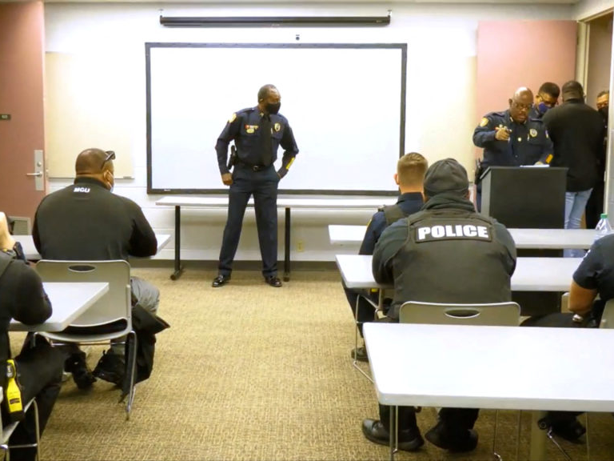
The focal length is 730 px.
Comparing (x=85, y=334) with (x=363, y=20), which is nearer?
(x=85, y=334)

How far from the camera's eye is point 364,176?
23.1 ft

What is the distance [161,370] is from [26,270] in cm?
205

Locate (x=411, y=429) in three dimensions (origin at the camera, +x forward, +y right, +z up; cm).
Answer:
(303, 43, -82)

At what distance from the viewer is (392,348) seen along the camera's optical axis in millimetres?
1901

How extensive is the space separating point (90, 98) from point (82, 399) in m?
4.04

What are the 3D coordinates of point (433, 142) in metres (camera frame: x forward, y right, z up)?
(6.98, 1.20, 0.84)

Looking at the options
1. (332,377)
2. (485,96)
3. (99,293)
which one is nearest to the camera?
(99,293)

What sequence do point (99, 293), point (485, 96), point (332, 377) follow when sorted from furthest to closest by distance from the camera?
point (485, 96), point (332, 377), point (99, 293)

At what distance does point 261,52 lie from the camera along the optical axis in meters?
6.84

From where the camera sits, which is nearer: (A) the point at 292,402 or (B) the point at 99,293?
(B) the point at 99,293

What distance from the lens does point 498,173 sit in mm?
4640

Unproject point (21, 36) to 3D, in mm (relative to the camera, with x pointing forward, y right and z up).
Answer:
(6474, -2555, 1738)

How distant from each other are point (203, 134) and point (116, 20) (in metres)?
1.35

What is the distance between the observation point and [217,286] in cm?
636

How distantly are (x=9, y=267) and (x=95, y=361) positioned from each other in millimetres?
2257

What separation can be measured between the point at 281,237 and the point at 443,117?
1.91m

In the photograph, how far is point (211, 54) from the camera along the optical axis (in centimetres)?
686

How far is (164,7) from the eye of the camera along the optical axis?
22.5ft

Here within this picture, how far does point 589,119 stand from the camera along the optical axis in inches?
235

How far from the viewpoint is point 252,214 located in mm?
7064

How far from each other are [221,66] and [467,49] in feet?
7.60

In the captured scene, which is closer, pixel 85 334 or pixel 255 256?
pixel 85 334
